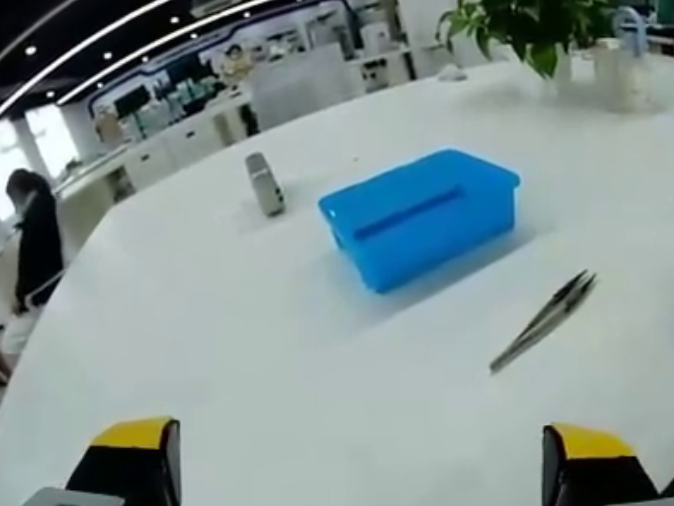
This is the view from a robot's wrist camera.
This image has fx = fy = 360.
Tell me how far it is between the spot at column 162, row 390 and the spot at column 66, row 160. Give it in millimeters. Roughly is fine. roughly 5611 millimeters
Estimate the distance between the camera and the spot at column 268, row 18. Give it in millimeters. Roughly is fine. roughly 4350 millimeters
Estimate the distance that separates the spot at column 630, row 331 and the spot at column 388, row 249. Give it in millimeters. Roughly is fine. roughly 199 millimeters
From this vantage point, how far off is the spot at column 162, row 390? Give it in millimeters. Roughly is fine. roughly 293 millimeters
